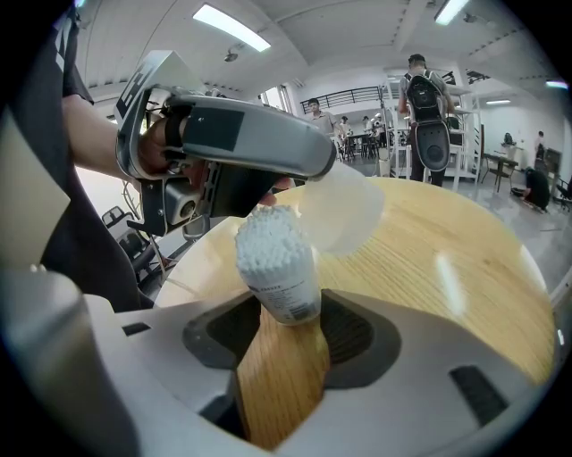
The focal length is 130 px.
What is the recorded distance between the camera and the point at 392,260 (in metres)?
0.125

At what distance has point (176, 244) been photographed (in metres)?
1.842

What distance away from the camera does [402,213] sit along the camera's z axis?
0.606 feet

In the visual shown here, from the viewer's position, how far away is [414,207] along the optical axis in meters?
0.188

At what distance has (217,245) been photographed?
244 millimetres

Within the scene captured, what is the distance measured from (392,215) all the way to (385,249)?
0.084 metres

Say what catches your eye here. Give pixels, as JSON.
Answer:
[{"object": "cotton swab container", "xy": [280, 272]}, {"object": "lid", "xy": [344, 209]}]

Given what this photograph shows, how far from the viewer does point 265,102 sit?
12.427 ft

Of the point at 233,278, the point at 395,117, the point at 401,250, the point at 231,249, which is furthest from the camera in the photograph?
the point at 395,117

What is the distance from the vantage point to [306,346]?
0.276ft

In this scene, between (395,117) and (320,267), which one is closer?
(320,267)

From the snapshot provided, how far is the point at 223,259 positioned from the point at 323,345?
0.184m

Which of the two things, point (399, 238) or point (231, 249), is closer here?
point (399, 238)

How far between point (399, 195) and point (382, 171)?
9.827 ft

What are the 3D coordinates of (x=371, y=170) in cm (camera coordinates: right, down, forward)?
(189.2, -124.3, 273.7)

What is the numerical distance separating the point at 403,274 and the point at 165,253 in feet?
8.673

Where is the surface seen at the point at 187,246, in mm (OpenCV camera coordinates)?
(-1785, 393, 1999)

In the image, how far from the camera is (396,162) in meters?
1.968
